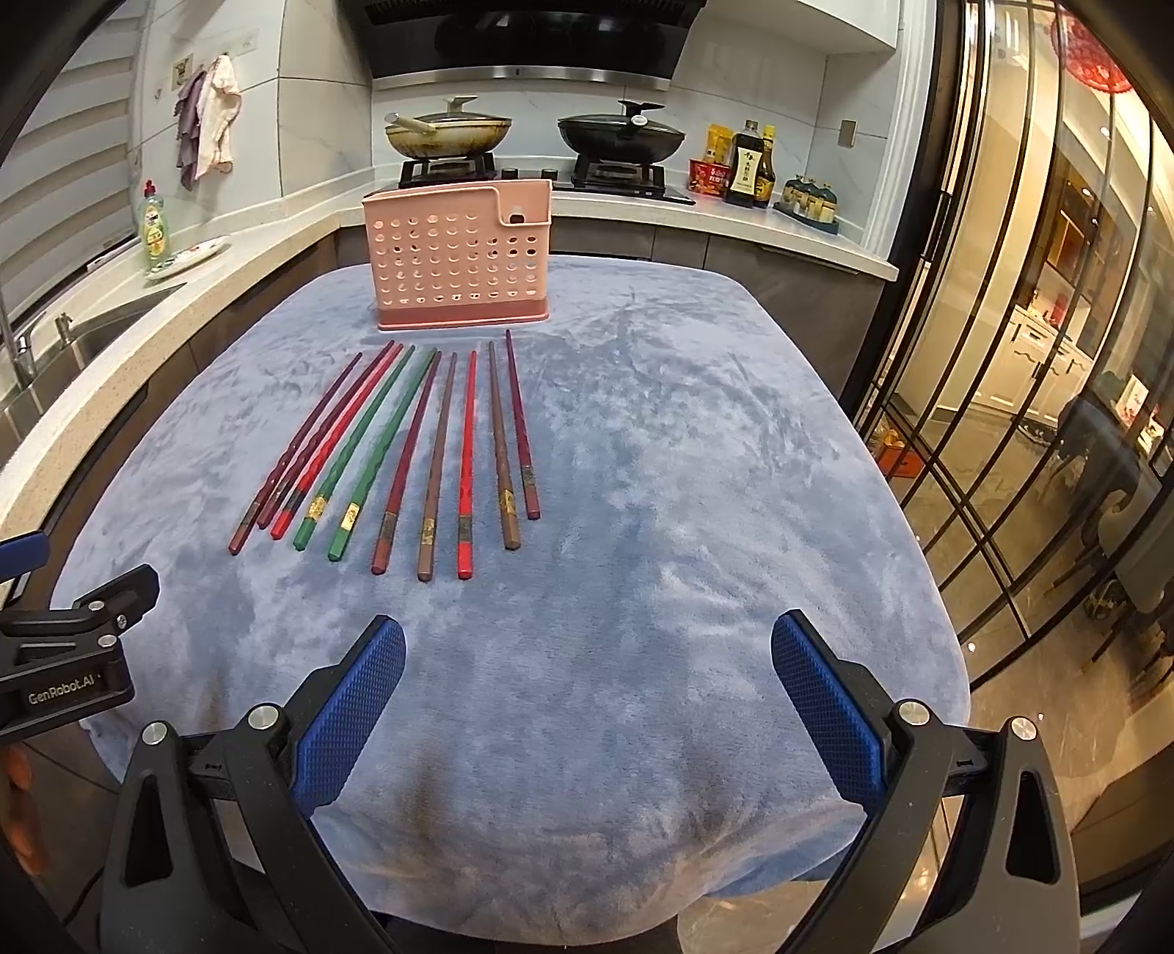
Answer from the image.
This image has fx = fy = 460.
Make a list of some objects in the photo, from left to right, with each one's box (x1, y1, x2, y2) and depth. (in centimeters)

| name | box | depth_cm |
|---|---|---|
| red chopstick | [270, 344, 404, 540] | 24.1 |
| green chopstick | [293, 346, 415, 551] | 25.6 |
| green chopstick | [327, 349, 437, 561] | 22.7 |
| pink plastic basket | [363, 179, 552, 330] | 38.2 |
| red chopstick | [371, 351, 442, 575] | 23.5 |
| gas stove | [376, 153, 695, 205] | 95.9 |
| black wok with lid | [385, 95, 511, 160] | 75.4 |
| brown chopstick | [417, 353, 457, 582] | 22.7 |
| red chopstick | [457, 351, 477, 580] | 24.0 |
| brown chopstick | [489, 341, 522, 550] | 24.1 |
| red chopstick | [506, 329, 541, 520] | 25.7 |
| black wok with lid | [558, 100, 685, 165] | 80.2 |
| dish soap bottle | [725, 120, 765, 207] | 90.2 |
| dish soap bottle | [754, 125, 776, 208] | 102.1 |

